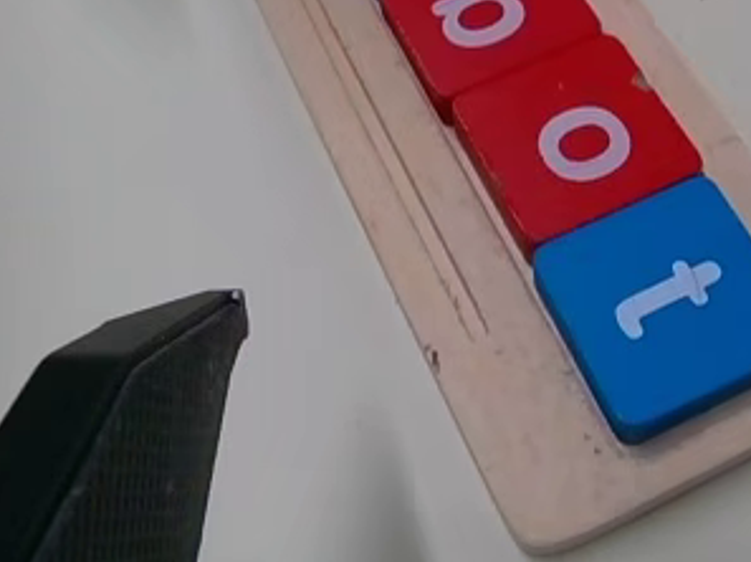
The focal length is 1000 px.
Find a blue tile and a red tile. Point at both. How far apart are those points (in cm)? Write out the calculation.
Blue tile: pixel (673, 310), depth ≈ 14.5 cm
Red tile: pixel (572, 137), depth ≈ 15.9 cm
Offset across the image ≈ 2.9 cm
Depth offset = 15.9 - 14.5 = 1.4 cm
Total distance = √(offset across the image² + depth offset²) = √(2.9² + 1.4²) = 3.2 cm
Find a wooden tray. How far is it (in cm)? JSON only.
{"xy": [565, 482], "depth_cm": 14.1}
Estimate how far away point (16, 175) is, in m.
0.18
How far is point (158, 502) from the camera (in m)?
0.08
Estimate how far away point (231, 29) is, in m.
0.19
